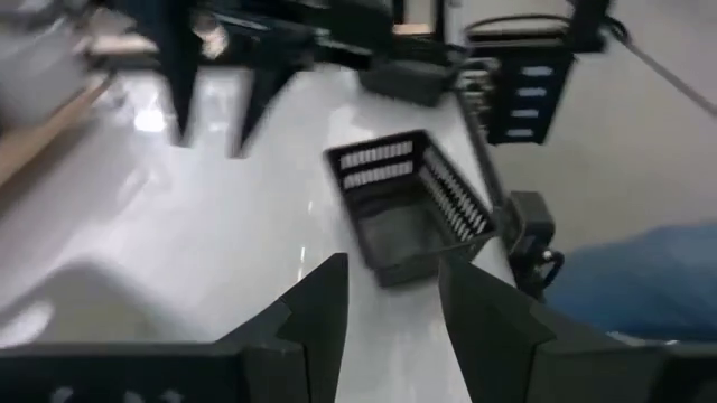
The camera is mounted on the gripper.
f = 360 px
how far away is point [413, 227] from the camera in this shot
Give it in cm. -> That's 35.4 cm.
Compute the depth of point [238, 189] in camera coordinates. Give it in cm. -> About 41.5 cm from the camera.
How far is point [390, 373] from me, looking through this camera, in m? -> About 0.257 m from the camera.
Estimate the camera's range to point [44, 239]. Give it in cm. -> About 36.6 cm from the camera.
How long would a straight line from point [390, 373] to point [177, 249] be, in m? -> Looks like 0.232 m.
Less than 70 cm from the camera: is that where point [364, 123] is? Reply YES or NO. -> YES
